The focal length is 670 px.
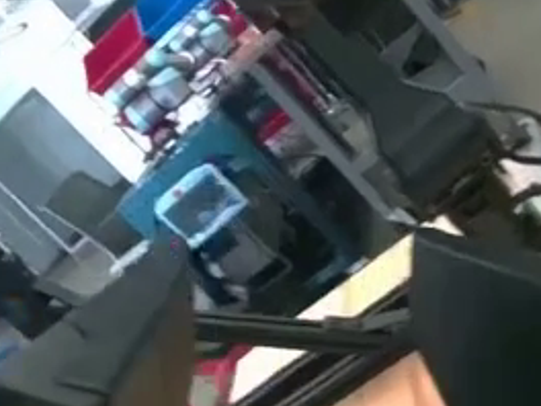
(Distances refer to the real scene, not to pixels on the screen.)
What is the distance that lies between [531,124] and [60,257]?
3716 mm

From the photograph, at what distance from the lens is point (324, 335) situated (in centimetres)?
59.2

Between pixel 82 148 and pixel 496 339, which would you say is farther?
pixel 82 148

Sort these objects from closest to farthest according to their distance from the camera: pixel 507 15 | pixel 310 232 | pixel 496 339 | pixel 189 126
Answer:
1. pixel 496 339
2. pixel 189 126
3. pixel 310 232
4. pixel 507 15

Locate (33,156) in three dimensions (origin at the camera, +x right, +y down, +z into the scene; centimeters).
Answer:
(-141.0, -27.6, 386.2)

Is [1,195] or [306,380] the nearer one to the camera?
[306,380]

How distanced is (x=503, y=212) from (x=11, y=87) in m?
3.700

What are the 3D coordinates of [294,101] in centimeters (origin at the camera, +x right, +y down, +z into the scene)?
(8.6, -39.1, 252.2)

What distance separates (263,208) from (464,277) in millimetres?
2579

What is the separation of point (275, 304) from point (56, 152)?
1.890 metres

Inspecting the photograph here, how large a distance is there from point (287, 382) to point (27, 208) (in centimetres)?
360.4

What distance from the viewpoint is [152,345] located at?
0.077 meters

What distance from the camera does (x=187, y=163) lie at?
2.475m

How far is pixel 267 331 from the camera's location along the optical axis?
1.946 ft

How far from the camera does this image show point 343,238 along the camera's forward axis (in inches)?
101.45

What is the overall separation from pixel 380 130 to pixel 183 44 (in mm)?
2327

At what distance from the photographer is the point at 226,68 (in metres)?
2.508

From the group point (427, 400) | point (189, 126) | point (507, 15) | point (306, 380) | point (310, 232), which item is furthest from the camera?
point (507, 15)

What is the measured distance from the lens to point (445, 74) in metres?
2.557

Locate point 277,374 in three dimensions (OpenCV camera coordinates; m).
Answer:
(0.006, 0.170, 0.685)

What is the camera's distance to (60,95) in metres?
3.767

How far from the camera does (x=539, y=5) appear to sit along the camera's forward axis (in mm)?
3339

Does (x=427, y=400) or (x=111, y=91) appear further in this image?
(x=111, y=91)
